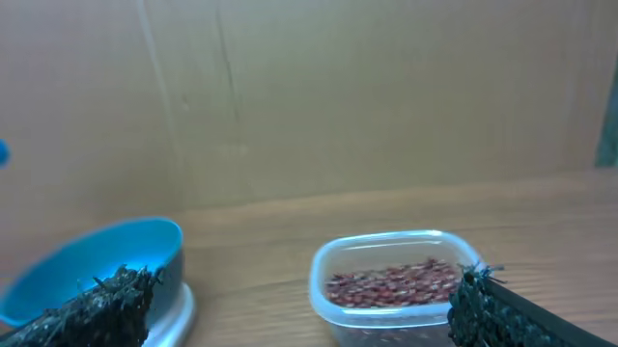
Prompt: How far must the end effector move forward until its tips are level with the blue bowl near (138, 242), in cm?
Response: 25.6 centimeters

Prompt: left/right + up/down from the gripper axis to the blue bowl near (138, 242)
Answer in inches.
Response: left by 8.6 inches and down by 7.1 inches

